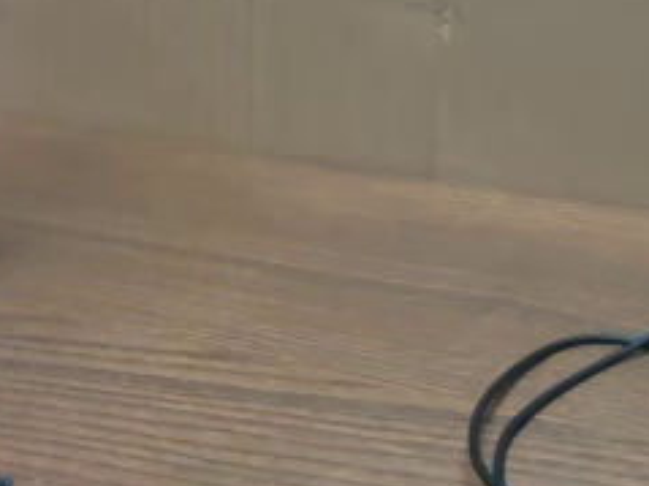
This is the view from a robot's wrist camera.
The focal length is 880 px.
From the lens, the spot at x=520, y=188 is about 63.5 centimetres away.
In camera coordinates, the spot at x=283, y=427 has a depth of 40.7 centimetres.
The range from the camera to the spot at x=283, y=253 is 55.3 centimetres.
